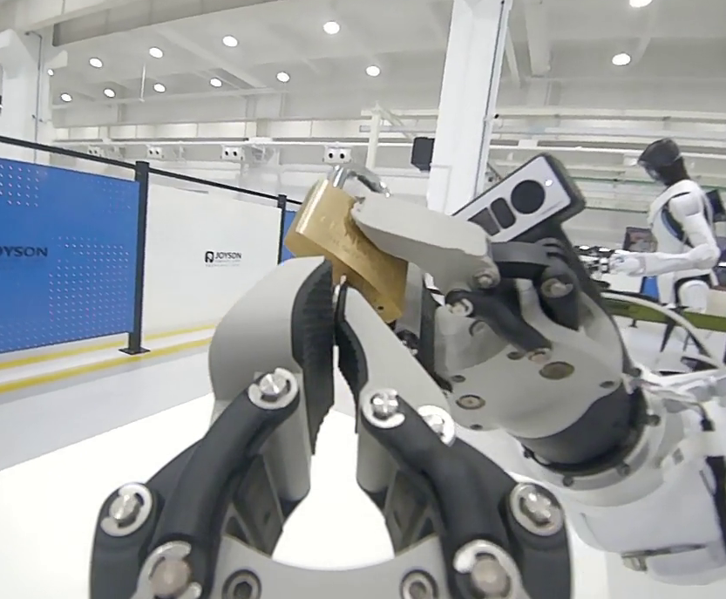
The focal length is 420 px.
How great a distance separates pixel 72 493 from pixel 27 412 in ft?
5.172

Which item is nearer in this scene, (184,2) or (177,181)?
(177,181)

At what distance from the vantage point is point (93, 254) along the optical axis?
2.126 m

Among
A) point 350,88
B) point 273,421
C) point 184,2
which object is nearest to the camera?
point 273,421

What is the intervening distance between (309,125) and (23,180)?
4.648 meters

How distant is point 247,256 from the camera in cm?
330.1

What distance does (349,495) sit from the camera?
19.14 inches

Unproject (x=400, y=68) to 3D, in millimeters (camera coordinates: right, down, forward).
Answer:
(492, -3027, 5428)

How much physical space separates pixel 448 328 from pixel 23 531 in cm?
42.9

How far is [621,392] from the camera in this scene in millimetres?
171

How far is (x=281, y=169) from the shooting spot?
6.104 meters

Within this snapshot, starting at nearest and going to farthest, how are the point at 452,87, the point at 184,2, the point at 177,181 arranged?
1. the point at 177,181
2. the point at 452,87
3. the point at 184,2

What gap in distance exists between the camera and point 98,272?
2.161 metres

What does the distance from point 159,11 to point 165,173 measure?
12.585 feet

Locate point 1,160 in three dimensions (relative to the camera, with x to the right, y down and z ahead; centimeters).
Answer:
(-154.9, -59.5, 165.5)

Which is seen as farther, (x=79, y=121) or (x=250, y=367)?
(x=79, y=121)

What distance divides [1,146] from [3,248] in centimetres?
46.3

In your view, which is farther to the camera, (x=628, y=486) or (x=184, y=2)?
(x=184, y=2)

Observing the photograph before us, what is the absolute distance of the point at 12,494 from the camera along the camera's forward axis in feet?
1.253

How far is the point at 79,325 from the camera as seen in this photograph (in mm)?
2120

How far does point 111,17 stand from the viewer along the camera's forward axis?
505.6 centimetres

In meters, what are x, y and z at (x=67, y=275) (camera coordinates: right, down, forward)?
(-1.494, -0.119, 2.015)

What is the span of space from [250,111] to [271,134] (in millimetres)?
456
